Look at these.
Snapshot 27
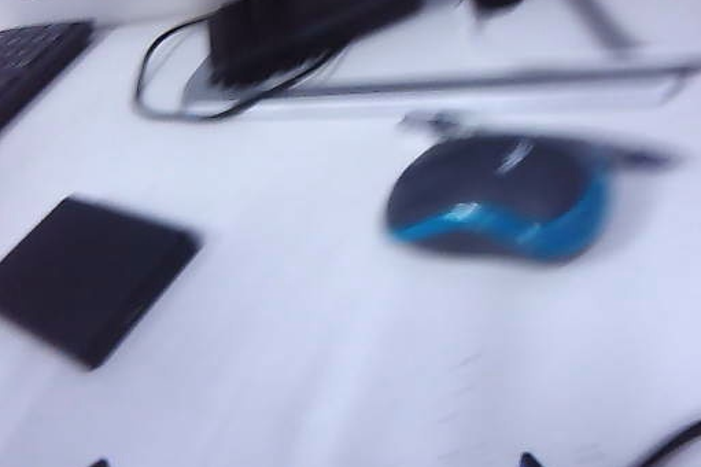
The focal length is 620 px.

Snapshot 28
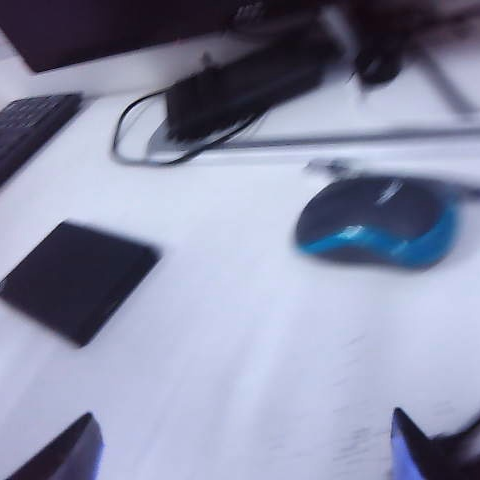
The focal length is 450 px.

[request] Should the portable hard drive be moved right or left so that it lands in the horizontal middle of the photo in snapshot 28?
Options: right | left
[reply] right
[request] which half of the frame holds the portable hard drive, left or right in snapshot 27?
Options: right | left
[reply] left
